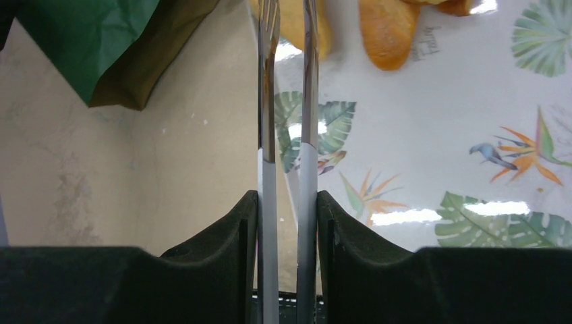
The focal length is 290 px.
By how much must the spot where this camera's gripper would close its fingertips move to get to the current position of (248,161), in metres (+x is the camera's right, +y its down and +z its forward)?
(-0.054, -0.021, 0.226)

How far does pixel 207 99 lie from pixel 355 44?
0.199 m

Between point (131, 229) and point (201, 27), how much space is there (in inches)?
12.64

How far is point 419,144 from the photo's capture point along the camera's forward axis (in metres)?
0.303

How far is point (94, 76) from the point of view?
1.116ft

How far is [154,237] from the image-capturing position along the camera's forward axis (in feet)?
1.445

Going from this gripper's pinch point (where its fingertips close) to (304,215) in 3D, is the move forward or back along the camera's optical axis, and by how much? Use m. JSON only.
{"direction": "back", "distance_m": 0.022}

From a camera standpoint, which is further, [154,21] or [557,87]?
[154,21]

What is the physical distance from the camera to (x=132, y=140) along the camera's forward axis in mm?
434

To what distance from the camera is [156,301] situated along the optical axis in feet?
0.129

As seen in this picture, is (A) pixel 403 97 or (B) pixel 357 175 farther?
(B) pixel 357 175

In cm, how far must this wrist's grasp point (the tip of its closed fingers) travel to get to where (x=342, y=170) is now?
19.3

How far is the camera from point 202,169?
1.312 feet

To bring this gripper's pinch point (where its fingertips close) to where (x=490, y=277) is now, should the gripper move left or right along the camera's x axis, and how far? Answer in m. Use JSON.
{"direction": "right", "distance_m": 0.024}

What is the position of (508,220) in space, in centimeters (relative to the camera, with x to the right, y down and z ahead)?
(21.5, 5.4, 28.5)

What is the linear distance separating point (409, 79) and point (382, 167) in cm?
9.4

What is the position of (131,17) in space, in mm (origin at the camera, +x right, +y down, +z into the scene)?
(-184, -170, 330)

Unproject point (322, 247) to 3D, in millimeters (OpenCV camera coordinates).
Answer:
(11, 30, 107)

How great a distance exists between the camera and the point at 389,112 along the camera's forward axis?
0.308 meters

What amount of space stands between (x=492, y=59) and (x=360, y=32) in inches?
5.10

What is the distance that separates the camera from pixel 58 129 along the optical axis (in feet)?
1.588

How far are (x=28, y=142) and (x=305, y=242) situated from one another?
616mm

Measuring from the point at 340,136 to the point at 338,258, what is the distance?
26.8cm

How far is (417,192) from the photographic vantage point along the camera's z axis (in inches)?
12.17

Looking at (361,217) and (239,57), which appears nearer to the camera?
(361,217)
